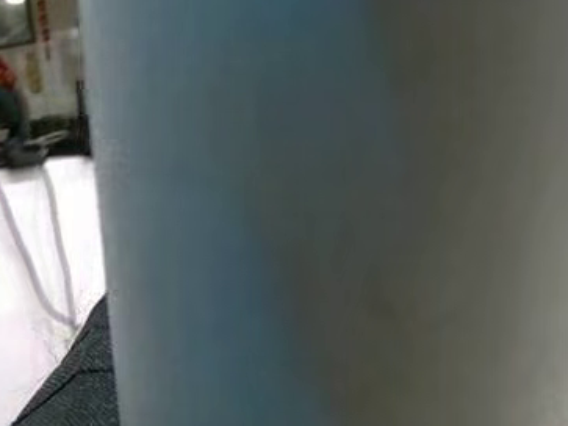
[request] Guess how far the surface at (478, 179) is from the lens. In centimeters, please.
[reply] About 4.8 cm.
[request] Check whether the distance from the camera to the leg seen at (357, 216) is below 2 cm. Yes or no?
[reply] no
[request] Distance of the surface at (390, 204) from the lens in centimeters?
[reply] 4.8 cm.
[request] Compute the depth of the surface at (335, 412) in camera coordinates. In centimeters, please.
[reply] 5.4 cm, roughly.
